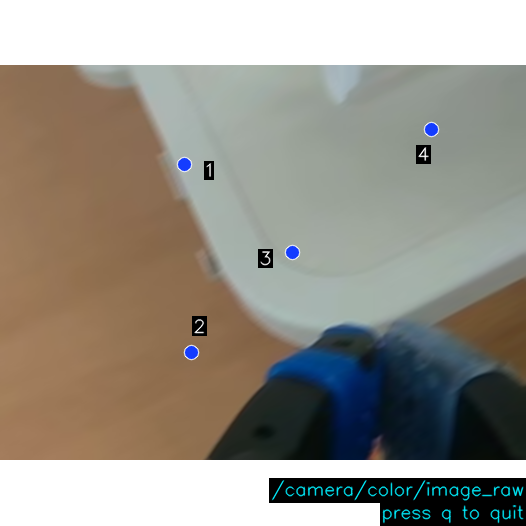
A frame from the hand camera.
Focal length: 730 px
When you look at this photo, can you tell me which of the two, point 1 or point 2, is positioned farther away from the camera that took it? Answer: point 2
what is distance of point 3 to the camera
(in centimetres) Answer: 30.0
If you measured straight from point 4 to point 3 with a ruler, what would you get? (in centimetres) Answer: 8.0
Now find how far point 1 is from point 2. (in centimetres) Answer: 24.4
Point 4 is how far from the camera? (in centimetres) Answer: 31.2
